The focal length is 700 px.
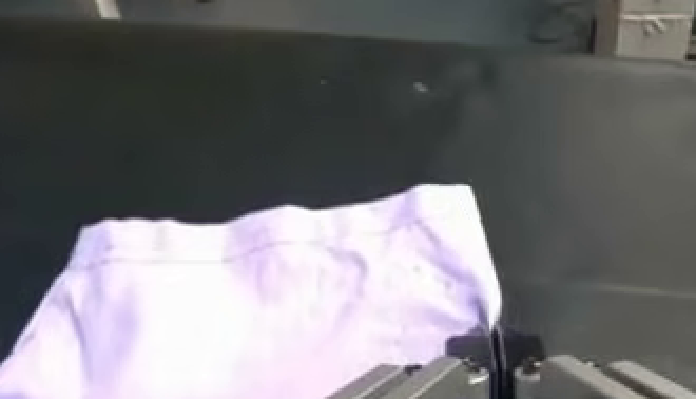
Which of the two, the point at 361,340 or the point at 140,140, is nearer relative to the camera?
the point at 361,340

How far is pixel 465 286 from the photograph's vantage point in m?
0.25

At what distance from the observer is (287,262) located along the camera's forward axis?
0.26 m

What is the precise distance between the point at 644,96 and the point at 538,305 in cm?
13.6

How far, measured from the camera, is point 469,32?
1.90m

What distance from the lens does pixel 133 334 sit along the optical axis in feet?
0.80

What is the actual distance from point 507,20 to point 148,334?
6.112 ft

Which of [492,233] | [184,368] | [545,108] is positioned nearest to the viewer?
[184,368]

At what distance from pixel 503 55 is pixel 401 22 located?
171.4 cm

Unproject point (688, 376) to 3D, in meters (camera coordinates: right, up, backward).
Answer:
(0.106, -0.056, -0.203)

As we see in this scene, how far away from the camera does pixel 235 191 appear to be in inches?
11.78

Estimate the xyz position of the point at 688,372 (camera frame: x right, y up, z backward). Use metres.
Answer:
(0.107, -0.055, -0.204)

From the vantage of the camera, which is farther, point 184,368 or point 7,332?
point 7,332

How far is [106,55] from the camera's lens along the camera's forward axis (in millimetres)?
394

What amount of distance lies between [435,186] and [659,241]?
87 mm

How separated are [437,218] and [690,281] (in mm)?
95

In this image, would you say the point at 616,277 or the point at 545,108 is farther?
the point at 545,108

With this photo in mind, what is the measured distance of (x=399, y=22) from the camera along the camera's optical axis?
2004 millimetres

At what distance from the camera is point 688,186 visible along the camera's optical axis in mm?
262

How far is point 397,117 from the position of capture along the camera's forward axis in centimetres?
32.1

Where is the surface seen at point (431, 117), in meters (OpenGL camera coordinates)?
(0.039, 0.038, -0.318)

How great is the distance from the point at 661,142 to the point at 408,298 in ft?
0.43

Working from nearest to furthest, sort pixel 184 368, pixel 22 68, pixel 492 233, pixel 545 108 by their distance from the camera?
1. pixel 184 368
2. pixel 492 233
3. pixel 545 108
4. pixel 22 68
